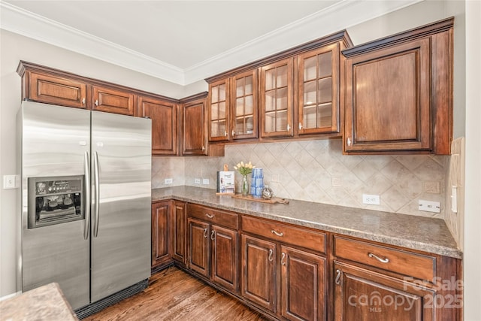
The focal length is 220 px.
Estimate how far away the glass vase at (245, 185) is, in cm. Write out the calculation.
Edge pixels: (245, 175), (244, 195)
Physical size ≈ 25.7 cm
Apparent size = √((245 - 244)² + (195 - 175)²) = 20 px
Distance = focal length · physical size / apparent size = 220 · 25.7 / 20 = 282.7 cm
